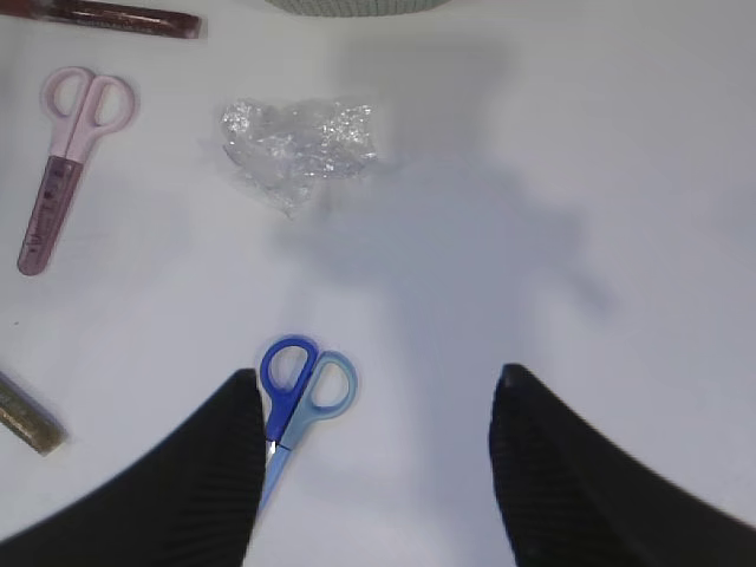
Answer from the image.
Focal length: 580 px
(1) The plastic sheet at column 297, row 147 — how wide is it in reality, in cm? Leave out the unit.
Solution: 8.3
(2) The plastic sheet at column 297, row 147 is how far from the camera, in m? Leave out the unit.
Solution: 0.330
